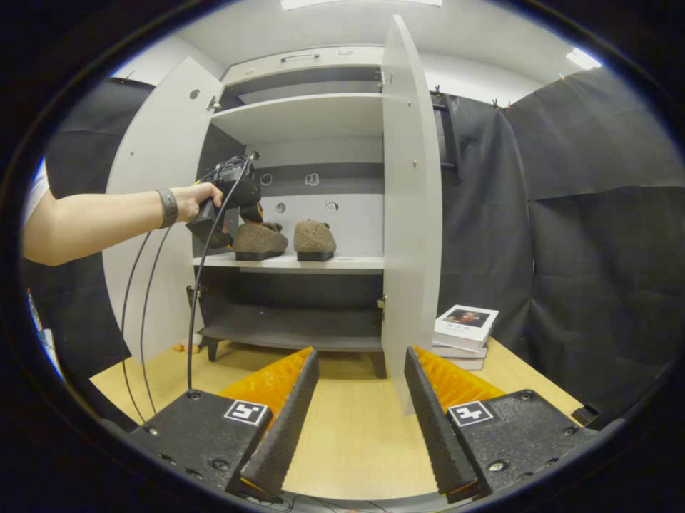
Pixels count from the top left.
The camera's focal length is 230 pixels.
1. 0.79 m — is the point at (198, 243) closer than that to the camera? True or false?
True.
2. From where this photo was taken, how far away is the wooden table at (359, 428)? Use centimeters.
Around 31.3 cm.
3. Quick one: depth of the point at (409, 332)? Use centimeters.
Around 24.3 cm.
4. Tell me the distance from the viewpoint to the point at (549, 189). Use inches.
Around 25.9 in.
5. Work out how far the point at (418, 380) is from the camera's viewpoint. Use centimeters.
Around 9.7 cm.
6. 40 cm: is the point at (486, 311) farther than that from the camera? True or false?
True.
